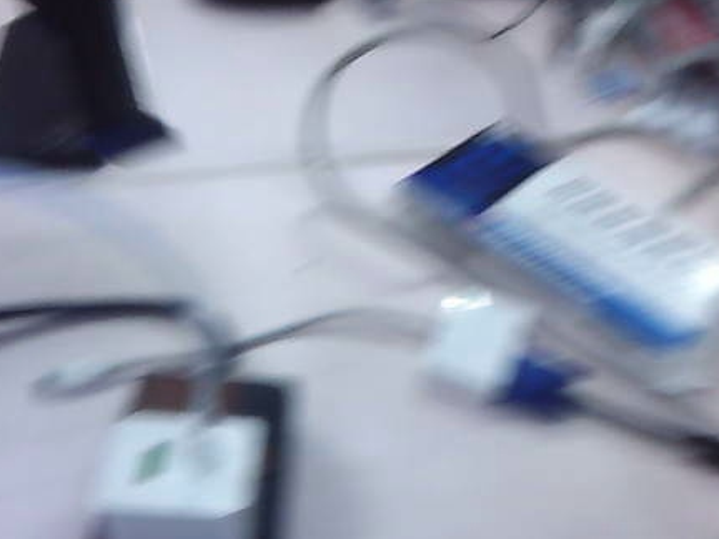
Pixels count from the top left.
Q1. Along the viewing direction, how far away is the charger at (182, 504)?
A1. roughly 0.227m

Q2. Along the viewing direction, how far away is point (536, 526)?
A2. roughly 0.343m

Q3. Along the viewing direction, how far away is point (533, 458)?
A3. roughly 0.368m

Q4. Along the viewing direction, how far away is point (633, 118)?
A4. roughly 0.580m

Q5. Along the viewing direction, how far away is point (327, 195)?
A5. roughly 0.493m

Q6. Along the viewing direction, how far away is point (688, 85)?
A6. roughly 0.610m

